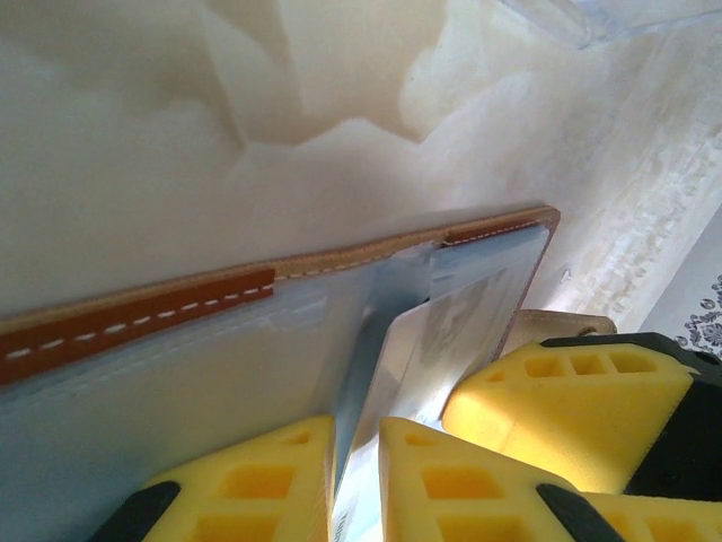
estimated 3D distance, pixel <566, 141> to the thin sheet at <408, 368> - 76 millimeters
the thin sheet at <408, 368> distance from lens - 95 millimeters
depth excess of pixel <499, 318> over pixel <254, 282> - 61 millimeters
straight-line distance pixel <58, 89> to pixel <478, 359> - 118 millimeters
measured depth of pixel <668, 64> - 142 millimeters
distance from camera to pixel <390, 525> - 71 millimeters
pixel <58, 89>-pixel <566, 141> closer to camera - Pixel <58, 89>
